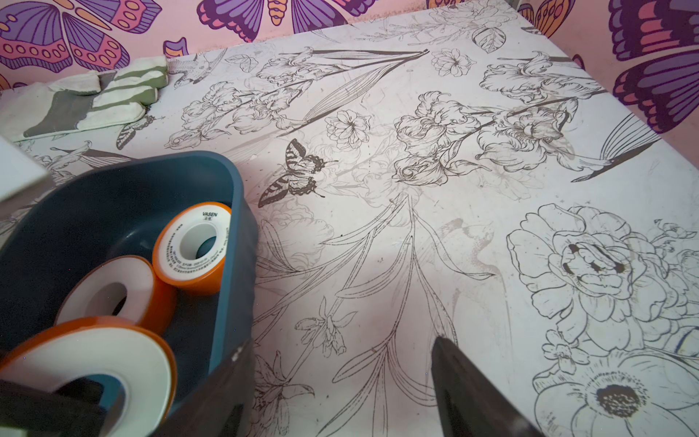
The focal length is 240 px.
<question>How far into the scene is the box near (113,189), counting from the camera? [inches]</question>
<answer>8.2</answer>
<question>i need the depth for pixel (369,143)
[inches]</question>
<answer>10.8</answer>
<question>Give me the range from the camera to pixel (126,147). [inches]</question>
<answer>12.4</answer>
